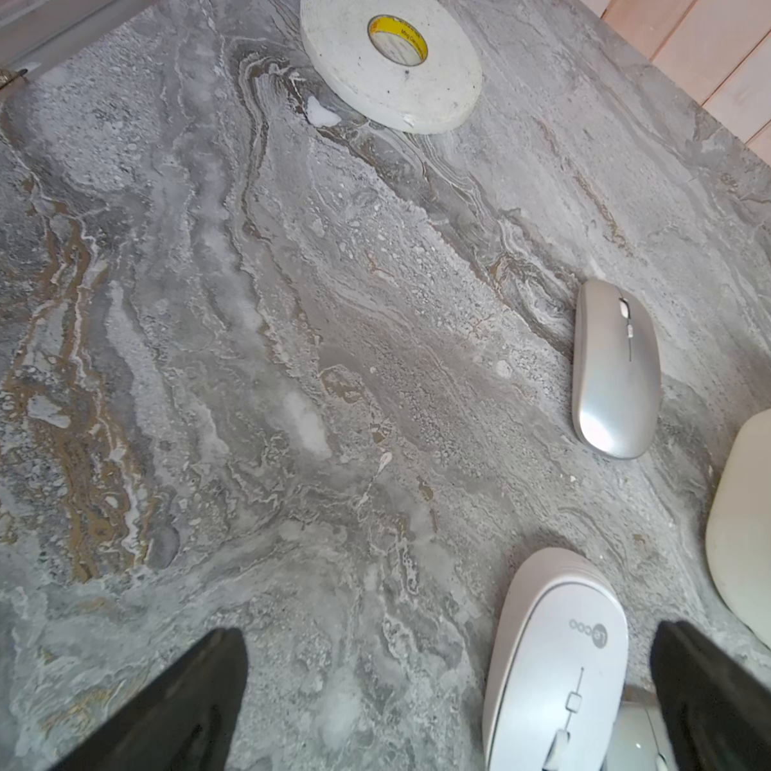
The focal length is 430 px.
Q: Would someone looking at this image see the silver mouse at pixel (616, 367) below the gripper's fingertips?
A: No.
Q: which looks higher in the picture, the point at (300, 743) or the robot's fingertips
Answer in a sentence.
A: The robot's fingertips are higher in the picture.
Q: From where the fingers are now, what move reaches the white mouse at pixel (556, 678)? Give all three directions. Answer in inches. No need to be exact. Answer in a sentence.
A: Your fingertips get to the white mouse at pixel (556, 678) if you move the hand 2 inches to the right, 3 inches down and 2 inches forward.
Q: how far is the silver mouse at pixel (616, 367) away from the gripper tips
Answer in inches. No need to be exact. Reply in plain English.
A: Straight-line range from the fingertips to the silver mouse at pixel (616, 367): 7 inches.
